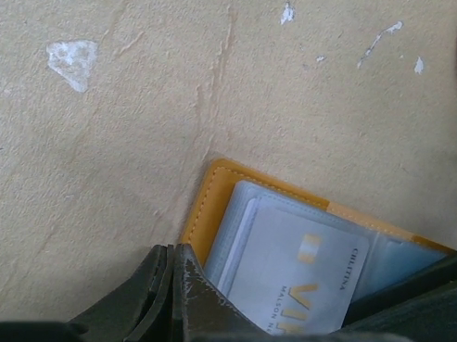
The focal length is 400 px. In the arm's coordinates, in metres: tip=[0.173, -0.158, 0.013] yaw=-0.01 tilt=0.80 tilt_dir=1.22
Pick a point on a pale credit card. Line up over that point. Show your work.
Pale credit card: at (302, 257)
Where the gripper would land: (170, 250)
Offset right in the image ≈ 0.047 m
Offset up in the image ≈ -0.002 m
Image right, in the arm's axes = (cos(yaw), sin(yaw)) = (cos(-0.01), sin(-0.01)) = (1.000, -0.010)
Image up, in the arm's axes = (-sin(yaw), cos(yaw)) = (0.010, 1.000)
Move = offset right * image right + offset up * image up = 0.047 * (1.000, -0.010) + (-0.002) * (0.010, 1.000) = (0.047, -0.002) m
Target = tip + move = (0.173, -0.158) + (0.047, -0.002) = (0.220, -0.160) m
Distance to move = sqrt(0.047^2 + (-0.002)^2) = 0.047 m
Lined up to begin with (within 0.02 m)? 0.047 >= 0.02, so no
